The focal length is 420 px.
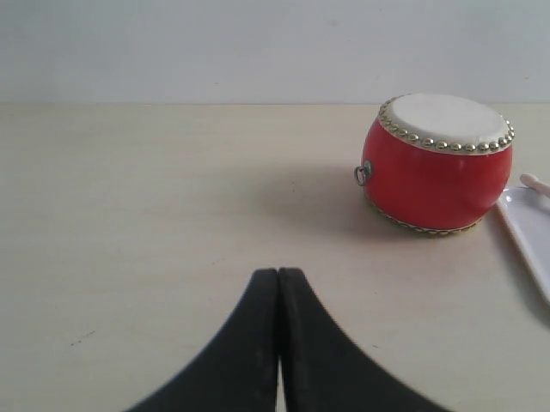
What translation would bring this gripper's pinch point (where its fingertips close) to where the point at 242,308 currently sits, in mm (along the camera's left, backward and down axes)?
(8, 27, -5)

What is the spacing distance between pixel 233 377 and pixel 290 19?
0.60 meters

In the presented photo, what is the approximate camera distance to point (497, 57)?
66.4 cm

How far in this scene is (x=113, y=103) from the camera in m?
0.65

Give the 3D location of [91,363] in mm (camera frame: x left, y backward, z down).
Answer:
(120, -281, 116)

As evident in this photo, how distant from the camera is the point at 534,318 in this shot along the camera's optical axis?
1.063ft

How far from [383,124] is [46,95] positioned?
1.686 ft

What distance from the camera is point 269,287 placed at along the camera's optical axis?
102 millimetres

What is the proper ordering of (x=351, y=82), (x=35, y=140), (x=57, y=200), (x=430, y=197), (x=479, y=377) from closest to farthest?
(x=479, y=377), (x=430, y=197), (x=57, y=200), (x=35, y=140), (x=351, y=82)

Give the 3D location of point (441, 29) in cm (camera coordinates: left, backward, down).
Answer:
(-24.9, -63.2, -23.3)

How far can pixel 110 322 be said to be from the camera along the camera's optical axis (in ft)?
1.01

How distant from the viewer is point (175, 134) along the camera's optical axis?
0.57 m

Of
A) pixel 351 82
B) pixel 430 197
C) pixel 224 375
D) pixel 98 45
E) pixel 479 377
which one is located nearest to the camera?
pixel 224 375

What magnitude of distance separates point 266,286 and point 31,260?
0.33 metres

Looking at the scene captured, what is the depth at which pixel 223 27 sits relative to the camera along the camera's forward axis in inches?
23.73

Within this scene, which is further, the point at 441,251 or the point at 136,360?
the point at 441,251

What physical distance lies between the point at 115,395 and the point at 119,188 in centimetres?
23.8

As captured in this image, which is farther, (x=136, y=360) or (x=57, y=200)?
(x=57, y=200)

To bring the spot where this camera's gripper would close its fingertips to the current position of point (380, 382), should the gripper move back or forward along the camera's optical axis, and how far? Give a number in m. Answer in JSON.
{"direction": "back", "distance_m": 0.054}

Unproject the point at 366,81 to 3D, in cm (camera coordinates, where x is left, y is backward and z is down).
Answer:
(-14.7, -66.9, -16.6)

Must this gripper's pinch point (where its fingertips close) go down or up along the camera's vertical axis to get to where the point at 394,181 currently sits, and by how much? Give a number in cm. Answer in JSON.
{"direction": "up", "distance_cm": 3.7}

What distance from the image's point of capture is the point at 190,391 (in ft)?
0.21

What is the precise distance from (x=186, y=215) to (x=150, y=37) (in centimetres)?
31.4

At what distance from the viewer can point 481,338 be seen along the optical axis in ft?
1.01

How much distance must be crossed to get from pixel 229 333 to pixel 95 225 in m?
0.35

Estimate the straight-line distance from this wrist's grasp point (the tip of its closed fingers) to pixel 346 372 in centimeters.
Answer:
5.2

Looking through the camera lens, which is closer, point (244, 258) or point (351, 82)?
point (244, 258)
